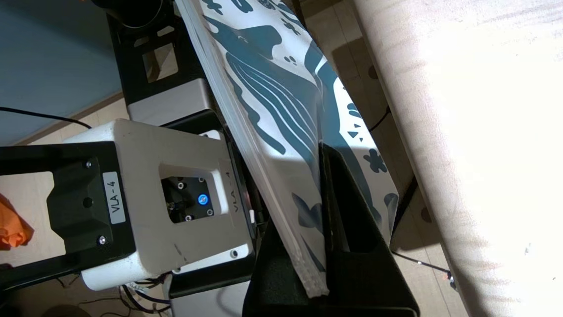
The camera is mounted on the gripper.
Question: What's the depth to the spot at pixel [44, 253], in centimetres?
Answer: Looks like 135.6 cm.

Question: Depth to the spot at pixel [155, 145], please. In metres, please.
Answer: It's about 0.312 m away.

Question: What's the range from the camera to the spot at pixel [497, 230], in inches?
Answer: I'd estimate 8.5 in.

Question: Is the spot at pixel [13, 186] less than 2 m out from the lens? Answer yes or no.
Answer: Yes.

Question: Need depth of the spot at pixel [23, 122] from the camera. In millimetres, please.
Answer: The camera is 1256 mm from the spot at pixel [23, 122].

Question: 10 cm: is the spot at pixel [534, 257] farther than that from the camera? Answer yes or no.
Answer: Yes.

